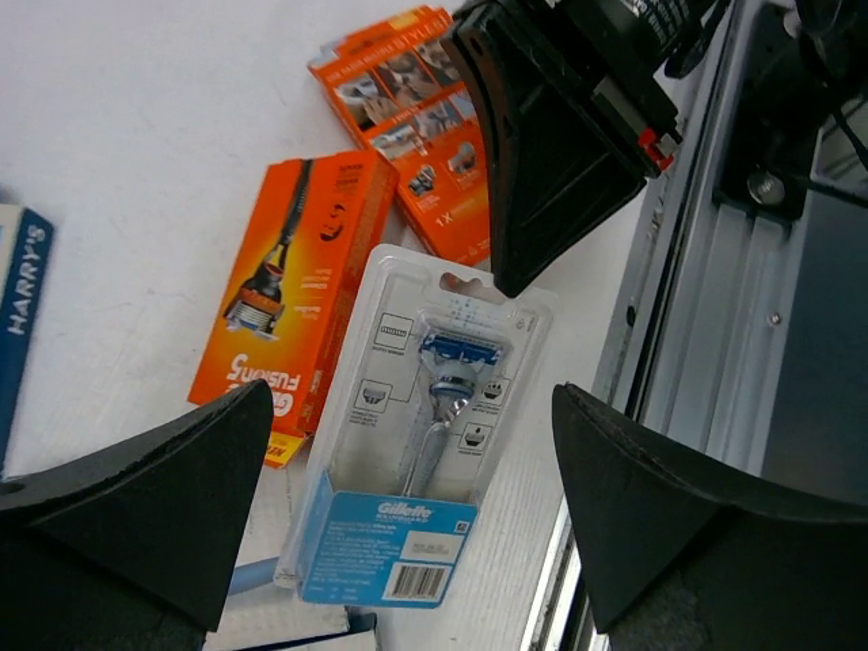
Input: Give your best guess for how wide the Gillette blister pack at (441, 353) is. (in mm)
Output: 92
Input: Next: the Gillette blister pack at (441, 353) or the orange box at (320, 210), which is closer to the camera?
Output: Gillette blister pack
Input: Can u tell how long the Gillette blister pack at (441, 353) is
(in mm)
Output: 171
